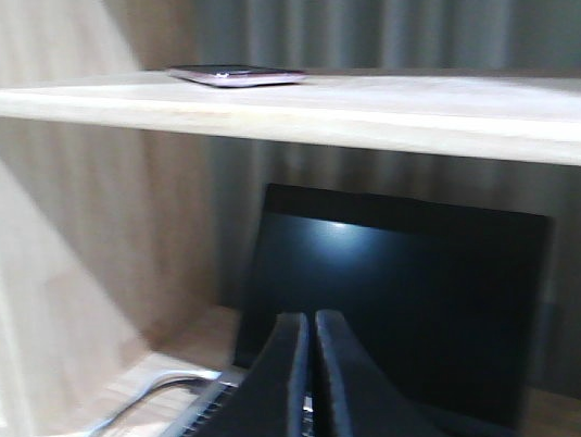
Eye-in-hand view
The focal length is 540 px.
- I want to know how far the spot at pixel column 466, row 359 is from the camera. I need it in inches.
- About 19.6 in.
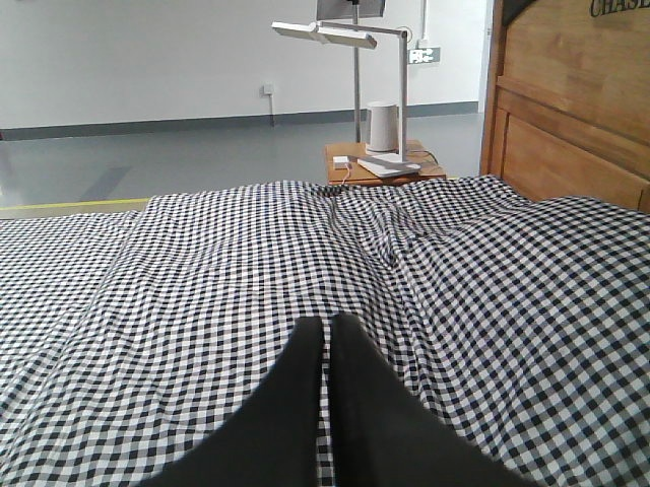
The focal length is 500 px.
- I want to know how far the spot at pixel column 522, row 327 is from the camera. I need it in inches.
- About 26.8 in.
